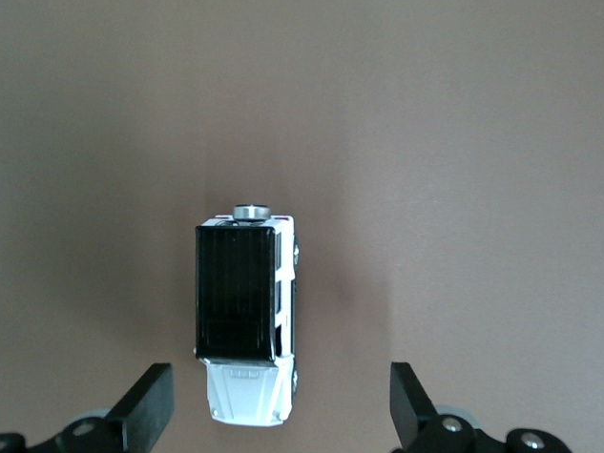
how far is point (285,372) from point (479,304) in real life
Give it in cm. Answer: about 12.3cm
What's the depth of the white jeep toy in this frame, in cm? Answer: about 19.1cm
What distance is point (541,321) from the camera at, in cm? Answer: about 21.8cm
